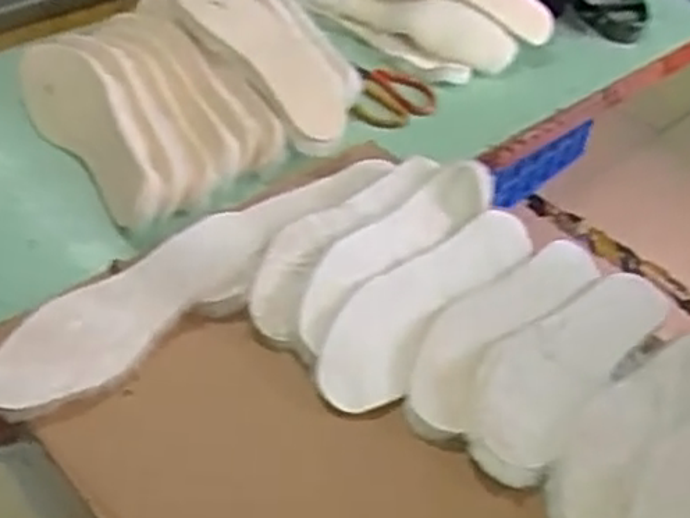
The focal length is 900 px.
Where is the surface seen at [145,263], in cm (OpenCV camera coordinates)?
(-18.1, 0.4, 81.5)

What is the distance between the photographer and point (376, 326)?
0.797m

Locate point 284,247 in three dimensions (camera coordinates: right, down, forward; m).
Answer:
(-0.056, -0.011, 0.838)

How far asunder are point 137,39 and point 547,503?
66.6 centimetres

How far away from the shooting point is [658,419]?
0.753 m

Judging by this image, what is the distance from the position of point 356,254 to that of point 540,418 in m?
0.230

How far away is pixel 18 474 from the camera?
1.213 meters

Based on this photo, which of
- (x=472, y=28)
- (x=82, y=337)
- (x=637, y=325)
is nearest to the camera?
(x=82, y=337)

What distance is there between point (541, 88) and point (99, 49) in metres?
0.536

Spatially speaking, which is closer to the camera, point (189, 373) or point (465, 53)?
point (189, 373)

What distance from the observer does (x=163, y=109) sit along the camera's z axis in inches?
38.34

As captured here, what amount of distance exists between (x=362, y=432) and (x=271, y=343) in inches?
4.47

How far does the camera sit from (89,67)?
0.985 metres

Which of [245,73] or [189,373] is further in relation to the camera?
[245,73]

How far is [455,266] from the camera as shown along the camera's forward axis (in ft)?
2.833

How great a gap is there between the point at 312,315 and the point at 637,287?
316 millimetres

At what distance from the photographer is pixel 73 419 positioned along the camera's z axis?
0.715 meters

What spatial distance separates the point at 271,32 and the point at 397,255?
34.2 cm

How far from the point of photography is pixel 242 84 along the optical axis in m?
1.011

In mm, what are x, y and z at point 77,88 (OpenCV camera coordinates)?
(-291, -185, 979)

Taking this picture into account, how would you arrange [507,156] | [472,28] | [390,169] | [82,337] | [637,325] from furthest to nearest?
[472,28], [507,156], [390,169], [637,325], [82,337]

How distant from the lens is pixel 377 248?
33.89 inches
